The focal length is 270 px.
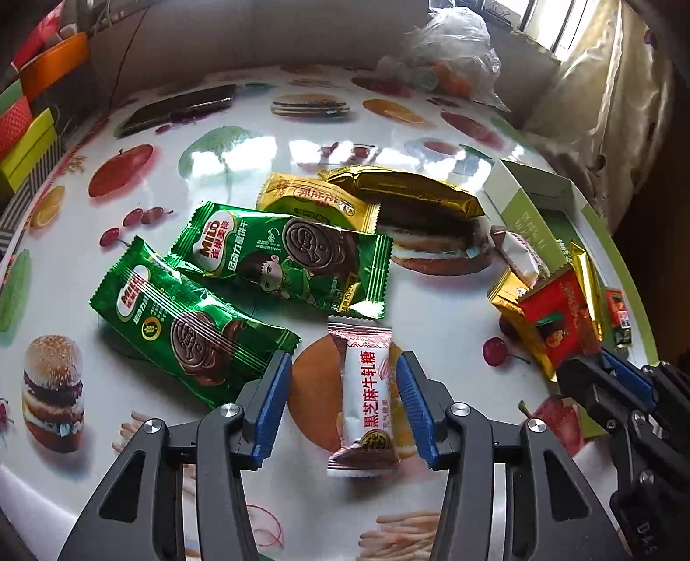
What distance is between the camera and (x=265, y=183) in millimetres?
174

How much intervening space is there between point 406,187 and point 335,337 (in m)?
0.118

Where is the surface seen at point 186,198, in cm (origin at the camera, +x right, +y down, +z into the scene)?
(-12.0, -6.3, 17.2)

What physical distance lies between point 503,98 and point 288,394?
2.537 ft

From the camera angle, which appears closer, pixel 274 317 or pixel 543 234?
pixel 274 317

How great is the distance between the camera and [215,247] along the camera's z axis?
13.9 centimetres

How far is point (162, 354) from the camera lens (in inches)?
4.15

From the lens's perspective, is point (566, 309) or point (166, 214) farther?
point (166, 214)

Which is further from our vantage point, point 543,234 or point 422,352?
point 543,234

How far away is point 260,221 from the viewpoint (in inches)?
5.70

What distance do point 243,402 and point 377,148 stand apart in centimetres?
23.4

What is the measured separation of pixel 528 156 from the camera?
12.06 inches

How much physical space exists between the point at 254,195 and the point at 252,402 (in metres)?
0.147

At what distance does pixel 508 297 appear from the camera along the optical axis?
0.147 meters

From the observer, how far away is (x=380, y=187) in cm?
17.7

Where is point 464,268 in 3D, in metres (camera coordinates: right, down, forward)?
(0.081, -0.009, 0.171)

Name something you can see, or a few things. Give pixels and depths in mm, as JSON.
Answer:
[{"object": "white candy", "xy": [366, 390], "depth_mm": 101}, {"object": "table", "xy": [431, 141], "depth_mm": 258}]

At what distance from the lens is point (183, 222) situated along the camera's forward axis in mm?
161
